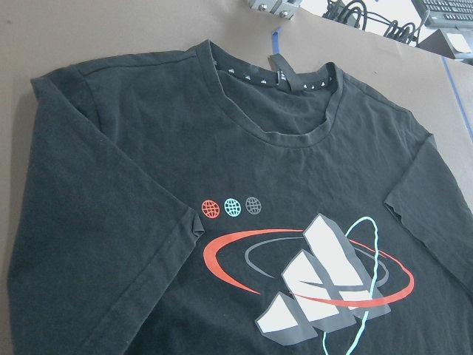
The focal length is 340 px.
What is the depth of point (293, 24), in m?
0.464
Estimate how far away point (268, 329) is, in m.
0.303
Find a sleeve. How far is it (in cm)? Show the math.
Location: (106, 238)
Edges: (21, 213), (199, 235)
Apparent size = √((199 - 21)² + (235 - 213)²) = 179 px
Physical size ≈ 13.3 cm
Distance = focal length × physical size / apparent size = 340 × 13.3 / 179 = 25.3 cm
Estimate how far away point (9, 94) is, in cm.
26.9
